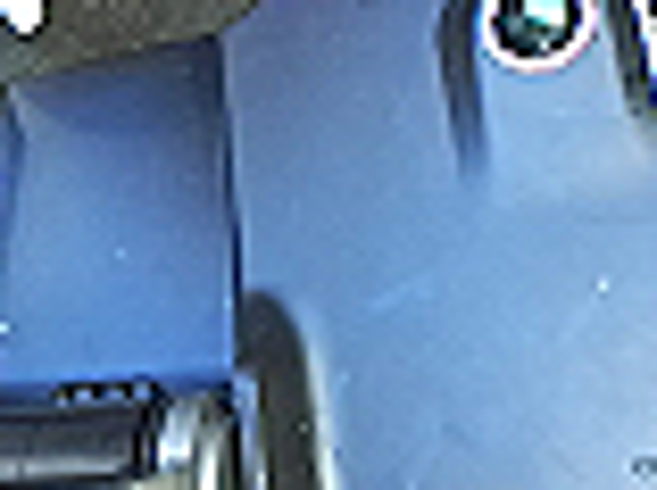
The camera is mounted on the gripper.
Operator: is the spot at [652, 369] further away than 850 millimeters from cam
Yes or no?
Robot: No
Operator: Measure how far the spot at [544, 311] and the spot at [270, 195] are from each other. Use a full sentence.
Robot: The spot at [270, 195] lies at a distance from the spot at [544, 311] of about 164 millimeters.
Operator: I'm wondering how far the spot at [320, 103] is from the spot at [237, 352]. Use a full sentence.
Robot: The spot at [237, 352] and the spot at [320, 103] sit about 161 millimeters from each other.
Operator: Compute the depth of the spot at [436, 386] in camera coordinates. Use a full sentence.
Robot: The distance from the camera to the spot at [436, 386] is 409 millimeters.
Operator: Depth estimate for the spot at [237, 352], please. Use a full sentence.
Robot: The photo places the spot at [237, 352] at a depth of 424 millimeters.
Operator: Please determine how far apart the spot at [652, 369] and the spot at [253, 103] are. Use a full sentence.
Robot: The spot at [652, 369] and the spot at [253, 103] are 262 millimeters apart.
